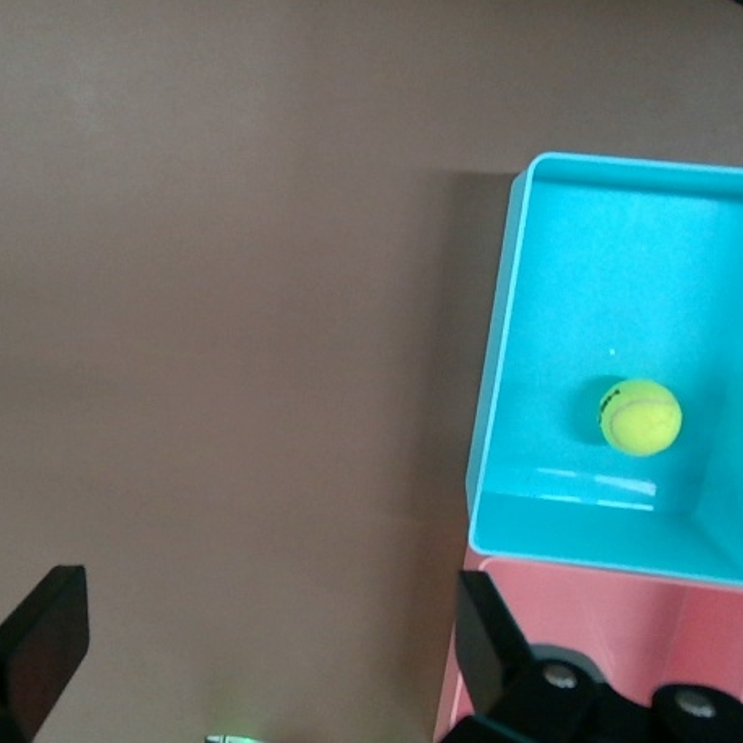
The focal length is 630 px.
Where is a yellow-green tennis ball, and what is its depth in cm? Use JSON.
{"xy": [639, 417], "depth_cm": 52.8}
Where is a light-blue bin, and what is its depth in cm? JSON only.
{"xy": [497, 356], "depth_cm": 50.7}
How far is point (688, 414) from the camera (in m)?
0.581
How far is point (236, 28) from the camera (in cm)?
53.4
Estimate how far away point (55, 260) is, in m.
0.595
